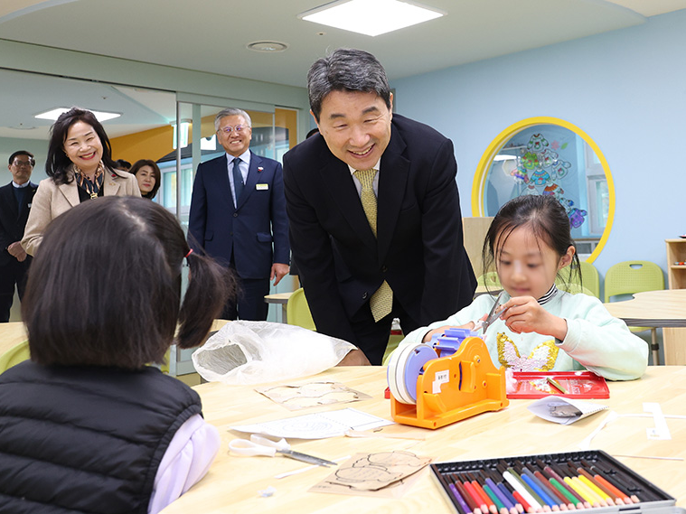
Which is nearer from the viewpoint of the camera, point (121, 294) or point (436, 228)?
point (121, 294)

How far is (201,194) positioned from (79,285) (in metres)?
3.76

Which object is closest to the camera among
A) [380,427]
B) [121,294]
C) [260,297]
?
[121,294]

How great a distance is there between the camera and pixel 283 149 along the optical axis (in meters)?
7.16

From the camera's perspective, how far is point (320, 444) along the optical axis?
1001mm

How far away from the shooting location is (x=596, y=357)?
1347 mm

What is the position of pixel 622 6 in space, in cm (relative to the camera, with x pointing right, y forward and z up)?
(209, 502, 188)

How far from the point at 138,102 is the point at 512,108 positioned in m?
3.56

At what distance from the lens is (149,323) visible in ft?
2.78

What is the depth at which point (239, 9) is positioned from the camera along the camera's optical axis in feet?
15.6

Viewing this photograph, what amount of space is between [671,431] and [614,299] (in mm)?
5043

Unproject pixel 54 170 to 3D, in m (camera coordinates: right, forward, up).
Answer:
(-1.32, 3.05, 0.40)

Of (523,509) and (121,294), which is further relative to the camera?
(121,294)

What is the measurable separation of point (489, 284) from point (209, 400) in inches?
111

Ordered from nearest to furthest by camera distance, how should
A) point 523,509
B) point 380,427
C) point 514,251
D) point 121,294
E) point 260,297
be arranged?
point 523,509
point 121,294
point 380,427
point 514,251
point 260,297

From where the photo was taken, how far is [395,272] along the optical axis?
2.14 metres

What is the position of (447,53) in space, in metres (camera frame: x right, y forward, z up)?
(0.97, 6.16, 1.87)

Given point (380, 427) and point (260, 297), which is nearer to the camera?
point (380, 427)

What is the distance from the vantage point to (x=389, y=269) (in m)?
2.14

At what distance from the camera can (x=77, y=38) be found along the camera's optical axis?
5.40m

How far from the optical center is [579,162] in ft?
19.2

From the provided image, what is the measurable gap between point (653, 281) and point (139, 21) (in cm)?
444

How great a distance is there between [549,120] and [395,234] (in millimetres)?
4398
